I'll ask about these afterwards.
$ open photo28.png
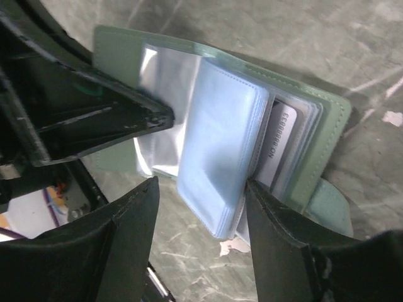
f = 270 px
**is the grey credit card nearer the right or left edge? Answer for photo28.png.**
Right

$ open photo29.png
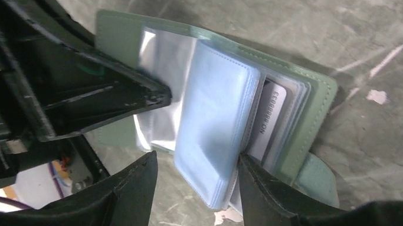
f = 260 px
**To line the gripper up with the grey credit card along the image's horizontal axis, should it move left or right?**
Right

